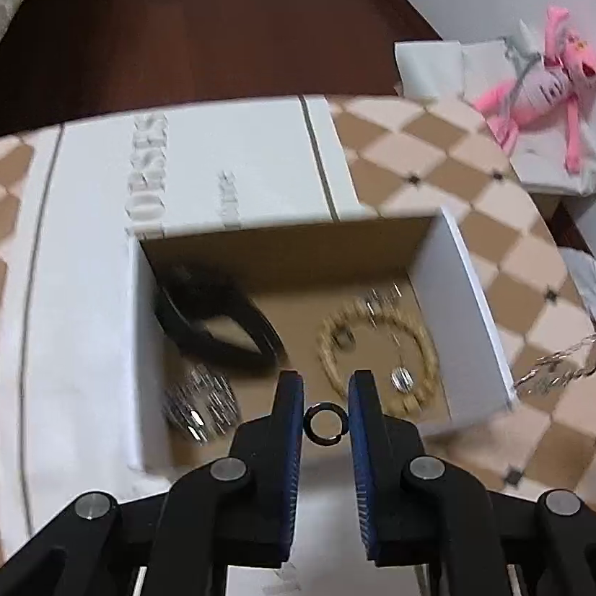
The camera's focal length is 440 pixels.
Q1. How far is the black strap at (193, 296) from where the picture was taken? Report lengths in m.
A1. 0.248 m

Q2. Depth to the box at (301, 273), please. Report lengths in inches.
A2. 10.8 in

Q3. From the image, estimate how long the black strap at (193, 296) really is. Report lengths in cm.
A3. 7.7 cm

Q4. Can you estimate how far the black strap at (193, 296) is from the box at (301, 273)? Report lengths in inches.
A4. 2.7 in

